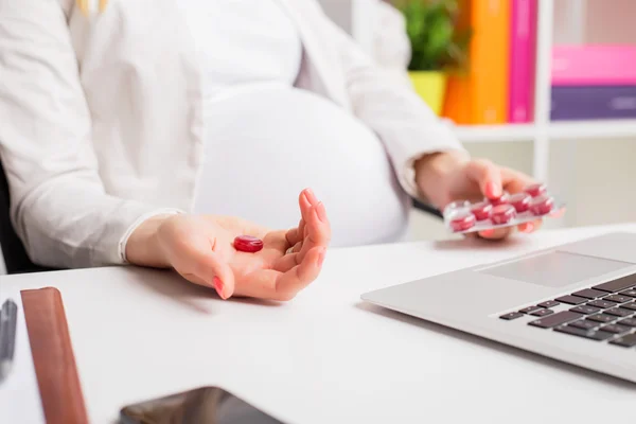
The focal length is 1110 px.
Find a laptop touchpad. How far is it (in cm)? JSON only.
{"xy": [555, 268], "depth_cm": 72.3}
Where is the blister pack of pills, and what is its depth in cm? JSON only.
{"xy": [501, 210], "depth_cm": 84.1}
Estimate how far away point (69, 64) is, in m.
0.930
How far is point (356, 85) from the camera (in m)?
1.192
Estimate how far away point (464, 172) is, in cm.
95.4
